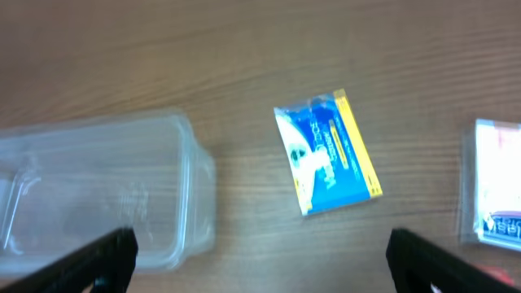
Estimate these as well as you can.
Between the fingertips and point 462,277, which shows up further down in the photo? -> point 462,277
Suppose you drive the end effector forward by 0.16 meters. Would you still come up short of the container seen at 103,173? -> yep
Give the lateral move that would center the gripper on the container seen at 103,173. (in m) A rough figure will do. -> left: 0.21 meters
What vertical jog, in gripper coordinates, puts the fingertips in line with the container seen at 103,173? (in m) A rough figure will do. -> down: 0.11 meters
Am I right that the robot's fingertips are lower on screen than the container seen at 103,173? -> yep
